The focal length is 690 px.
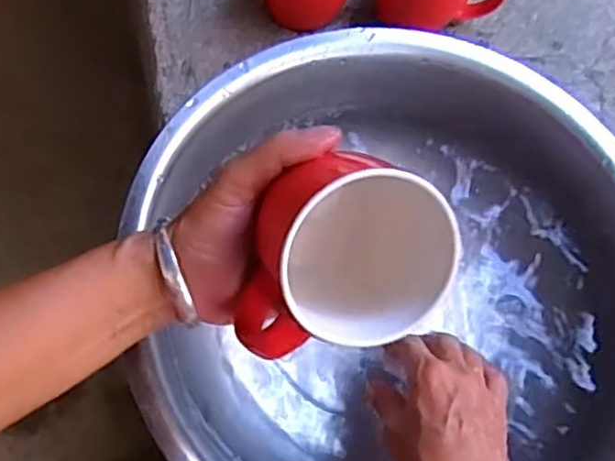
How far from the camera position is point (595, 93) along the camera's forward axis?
0.66 meters

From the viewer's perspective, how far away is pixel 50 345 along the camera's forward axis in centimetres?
31.6

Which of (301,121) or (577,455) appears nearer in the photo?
(577,455)

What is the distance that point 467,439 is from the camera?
41.3cm

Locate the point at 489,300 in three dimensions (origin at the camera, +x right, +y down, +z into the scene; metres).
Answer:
(0.127, 0.049, 0.514)

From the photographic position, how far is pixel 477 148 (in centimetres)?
55.2

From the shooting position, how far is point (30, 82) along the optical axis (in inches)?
69.46

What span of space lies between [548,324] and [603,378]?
4.7 centimetres

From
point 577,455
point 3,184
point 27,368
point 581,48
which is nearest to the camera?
point 27,368

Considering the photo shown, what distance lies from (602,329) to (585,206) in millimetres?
86

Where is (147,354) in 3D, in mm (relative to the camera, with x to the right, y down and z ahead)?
(-97, 75, 407)

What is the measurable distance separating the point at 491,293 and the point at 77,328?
307 millimetres

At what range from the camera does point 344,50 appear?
497 millimetres

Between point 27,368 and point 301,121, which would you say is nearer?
point 27,368

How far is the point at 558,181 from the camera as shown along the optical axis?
0.53m

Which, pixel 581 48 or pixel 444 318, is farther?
pixel 581 48

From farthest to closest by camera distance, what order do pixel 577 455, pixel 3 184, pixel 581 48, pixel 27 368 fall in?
pixel 3 184 → pixel 581 48 → pixel 577 455 → pixel 27 368

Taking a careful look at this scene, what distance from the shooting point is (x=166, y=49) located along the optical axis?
1.994ft

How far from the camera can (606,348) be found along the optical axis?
1.626ft

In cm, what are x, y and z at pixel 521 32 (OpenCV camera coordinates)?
(19.5, -18.4, 67.5)

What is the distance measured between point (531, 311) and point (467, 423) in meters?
0.12

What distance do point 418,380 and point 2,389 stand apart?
0.25 m

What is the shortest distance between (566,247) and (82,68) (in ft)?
5.47
